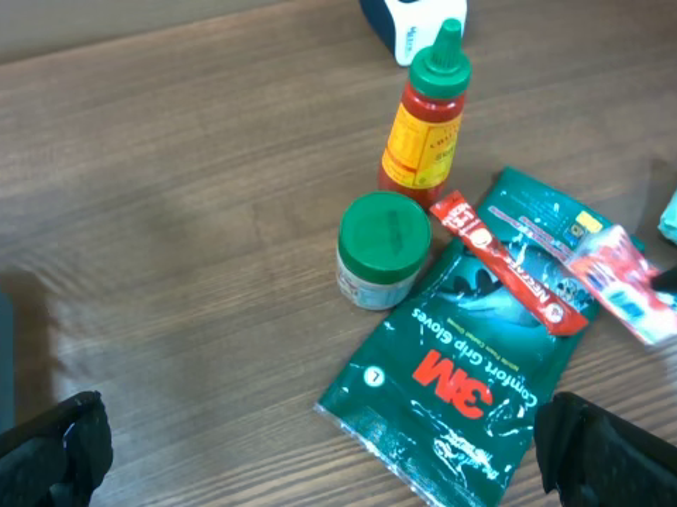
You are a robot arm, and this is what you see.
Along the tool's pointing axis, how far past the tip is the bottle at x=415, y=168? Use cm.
~29.1 cm.
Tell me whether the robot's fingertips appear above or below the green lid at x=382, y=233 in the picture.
Below.
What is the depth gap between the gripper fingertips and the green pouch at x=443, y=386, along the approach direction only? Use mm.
~195 mm.
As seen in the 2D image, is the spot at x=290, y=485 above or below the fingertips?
Below.
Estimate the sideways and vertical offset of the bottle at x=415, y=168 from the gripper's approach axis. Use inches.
2.7 in right, 1.1 in down.
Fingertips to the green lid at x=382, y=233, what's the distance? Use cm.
~23.9 cm.
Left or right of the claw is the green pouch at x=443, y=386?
Right.
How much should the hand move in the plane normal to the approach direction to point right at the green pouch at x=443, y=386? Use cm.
8.6 cm right, 16.9 cm down.
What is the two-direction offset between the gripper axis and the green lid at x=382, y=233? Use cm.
3.8 cm right, 5.8 cm down.
